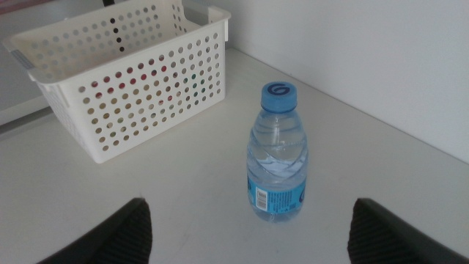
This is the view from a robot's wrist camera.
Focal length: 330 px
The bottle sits 19.5 cm from the gripper's fingertips.
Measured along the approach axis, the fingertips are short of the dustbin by 33.4 cm.
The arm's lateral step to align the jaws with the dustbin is 13.4 cm to the left.
